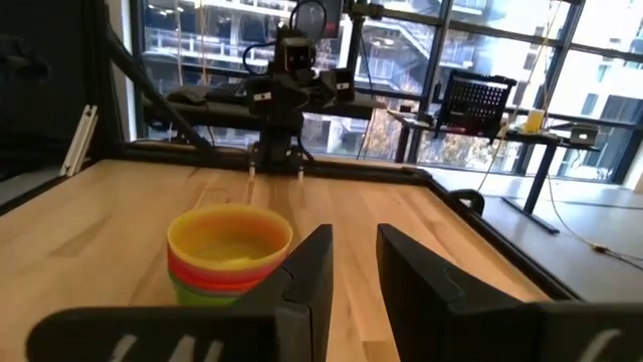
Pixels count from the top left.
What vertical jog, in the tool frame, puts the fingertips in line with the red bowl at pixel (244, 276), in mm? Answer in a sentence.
The gripper's vertical error to the red bowl at pixel (244, 276), expressed in its own frame, is 115 millimeters down.
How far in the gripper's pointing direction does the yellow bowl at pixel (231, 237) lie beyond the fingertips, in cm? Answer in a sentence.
The along-axis distance from the fingertips to the yellow bowl at pixel (231, 237) works out to 21.3 centimeters.
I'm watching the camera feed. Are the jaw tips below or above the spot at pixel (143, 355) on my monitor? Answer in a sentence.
The jaw tips appear above the spot at pixel (143, 355) in the photo.
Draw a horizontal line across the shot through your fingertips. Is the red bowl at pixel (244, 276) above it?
No.
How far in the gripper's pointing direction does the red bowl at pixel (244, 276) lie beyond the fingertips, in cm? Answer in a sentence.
The along-axis distance from the fingertips to the red bowl at pixel (244, 276) works out to 13.1 centimeters.
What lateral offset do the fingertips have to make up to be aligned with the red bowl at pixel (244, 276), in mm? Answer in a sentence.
The TCP must translate sideways to align with the red bowl at pixel (244, 276), by 81 millimeters left.
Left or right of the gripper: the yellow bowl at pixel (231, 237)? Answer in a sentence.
Relative to my fingers, the yellow bowl at pixel (231, 237) is on my left.
